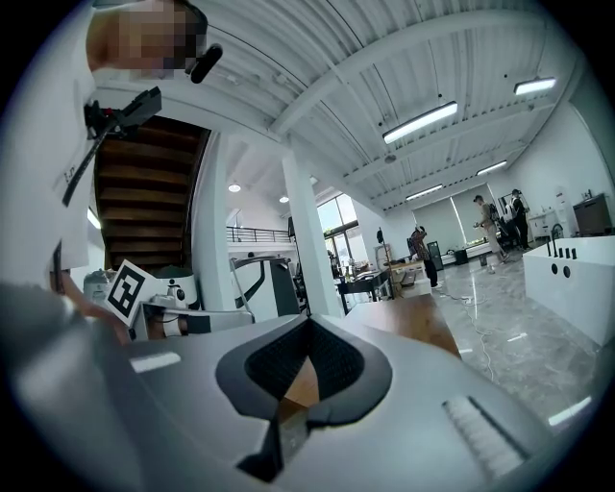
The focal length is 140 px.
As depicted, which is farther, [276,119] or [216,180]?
[276,119]

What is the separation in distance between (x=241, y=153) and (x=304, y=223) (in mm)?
4826

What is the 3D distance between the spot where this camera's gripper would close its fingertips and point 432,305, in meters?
0.964

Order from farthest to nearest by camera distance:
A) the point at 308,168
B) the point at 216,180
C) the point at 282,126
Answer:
the point at 308,168
the point at 282,126
the point at 216,180

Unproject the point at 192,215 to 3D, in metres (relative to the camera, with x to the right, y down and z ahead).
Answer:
(-2.007, -0.481, 2.083)

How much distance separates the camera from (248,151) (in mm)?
4374

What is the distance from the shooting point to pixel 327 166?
93.00 inches

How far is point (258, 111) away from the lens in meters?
1.284

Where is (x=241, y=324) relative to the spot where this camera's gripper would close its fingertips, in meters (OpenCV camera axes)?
(-0.072, 0.041, 0.041)

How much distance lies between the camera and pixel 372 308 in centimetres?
95.9

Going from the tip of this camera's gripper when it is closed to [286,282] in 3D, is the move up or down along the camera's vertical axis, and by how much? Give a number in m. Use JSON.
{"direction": "down", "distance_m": 0.377}

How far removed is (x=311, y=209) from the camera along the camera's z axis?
157.0 cm

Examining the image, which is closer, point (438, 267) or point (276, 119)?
point (276, 119)

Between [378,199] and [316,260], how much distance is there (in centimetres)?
376.2

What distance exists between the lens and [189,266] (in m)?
2.050

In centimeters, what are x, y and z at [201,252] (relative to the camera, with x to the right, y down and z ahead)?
(-118.6, 9.4, 137.9)

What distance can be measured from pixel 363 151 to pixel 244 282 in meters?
2.699

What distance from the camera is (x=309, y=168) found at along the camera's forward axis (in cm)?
207.5

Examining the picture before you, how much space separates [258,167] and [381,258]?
20.506 feet

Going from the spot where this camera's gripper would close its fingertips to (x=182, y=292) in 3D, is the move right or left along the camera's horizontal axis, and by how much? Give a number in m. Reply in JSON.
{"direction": "left", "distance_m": 0.181}

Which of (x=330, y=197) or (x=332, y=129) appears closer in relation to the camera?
(x=332, y=129)

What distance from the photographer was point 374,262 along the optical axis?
18.734ft

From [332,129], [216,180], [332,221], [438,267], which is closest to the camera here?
[216,180]

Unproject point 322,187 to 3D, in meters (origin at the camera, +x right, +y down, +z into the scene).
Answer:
(0.645, -2.761, 6.889)

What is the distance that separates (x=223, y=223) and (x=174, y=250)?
160.8 centimetres

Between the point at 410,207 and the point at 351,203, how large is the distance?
2617 millimetres

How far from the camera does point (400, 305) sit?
2.808 ft
